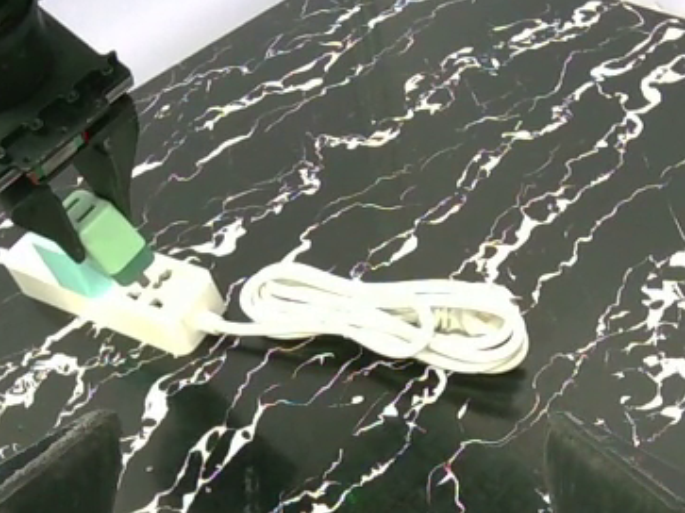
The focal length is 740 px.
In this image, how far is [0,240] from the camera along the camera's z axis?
573mm

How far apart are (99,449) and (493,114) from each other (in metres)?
0.50

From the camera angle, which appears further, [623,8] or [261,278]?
[623,8]

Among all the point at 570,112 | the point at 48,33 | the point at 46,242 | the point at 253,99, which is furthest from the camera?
the point at 253,99

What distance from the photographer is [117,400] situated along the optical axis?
1.451ft

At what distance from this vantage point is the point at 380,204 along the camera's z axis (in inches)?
20.90

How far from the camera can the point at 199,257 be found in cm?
52.2

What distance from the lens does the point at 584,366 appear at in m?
0.41

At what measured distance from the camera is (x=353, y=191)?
21.49 inches

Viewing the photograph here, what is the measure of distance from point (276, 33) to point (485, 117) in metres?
0.25

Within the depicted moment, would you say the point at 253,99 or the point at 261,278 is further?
the point at 253,99

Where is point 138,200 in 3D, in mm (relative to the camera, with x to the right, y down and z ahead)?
(-158, -42, 581)

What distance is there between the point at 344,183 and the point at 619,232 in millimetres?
196

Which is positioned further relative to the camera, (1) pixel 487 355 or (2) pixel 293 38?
(2) pixel 293 38

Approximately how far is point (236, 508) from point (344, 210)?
0.23m

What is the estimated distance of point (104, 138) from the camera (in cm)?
34.7

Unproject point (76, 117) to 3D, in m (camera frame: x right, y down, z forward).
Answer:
(-0.116, -0.060, 0.329)

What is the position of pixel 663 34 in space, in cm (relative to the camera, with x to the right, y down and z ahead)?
(26.2, -18.0, 62.4)

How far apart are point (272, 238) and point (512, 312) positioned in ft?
0.65

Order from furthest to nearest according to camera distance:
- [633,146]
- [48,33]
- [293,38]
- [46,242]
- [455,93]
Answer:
[293,38] > [455,93] > [633,146] > [46,242] > [48,33]

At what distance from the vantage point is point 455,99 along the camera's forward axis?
607mm

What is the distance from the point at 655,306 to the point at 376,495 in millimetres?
198

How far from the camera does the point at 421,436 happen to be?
391 mm
